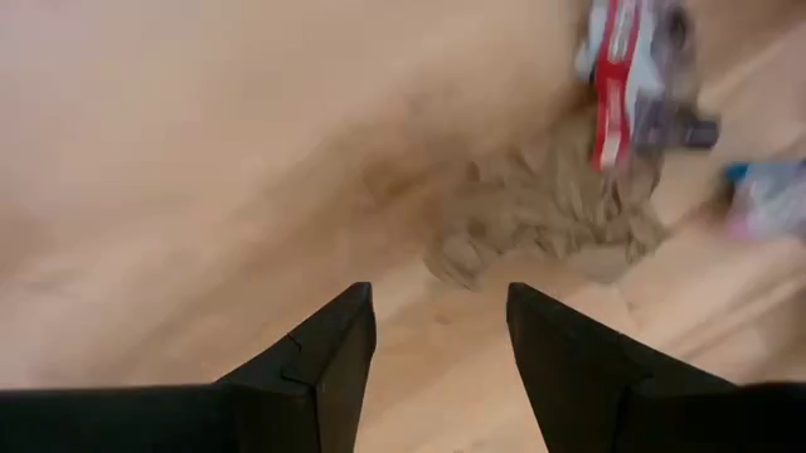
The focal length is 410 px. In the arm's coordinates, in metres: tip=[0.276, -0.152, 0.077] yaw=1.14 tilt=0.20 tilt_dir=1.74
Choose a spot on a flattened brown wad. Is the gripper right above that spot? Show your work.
Flattened brown wad: at (548, 219)
Where the gripper would land: (398, 230)
Offset right in the image ≈ 0.060 m
Offset up in the image ≈ 0.008 m
Image right, in the arm's axes = (cos(yaw), sin(yaw)) = (cos(1.14), sin(1.14)) = (0.418, 0.909)
Image up, in the arm's axes = (-sin(yaw), cos(yaw)) = (-0.909, 0.418)
Move = offset right × image right + offset up × image up = 0.060 × (0.418, 0.909) + 0.008 × (-0.909, 0.418) = (0.018, 0.058) m
Target = tip + move = (0.276, -0.152) + (0.018, 0.058) = (0.294, -0.094) m
Distance to move = √(0.018² + 0.058²) = 0.061 m
Lined up (within 0.02 m)? 0.061 ≥ 0.02, so no
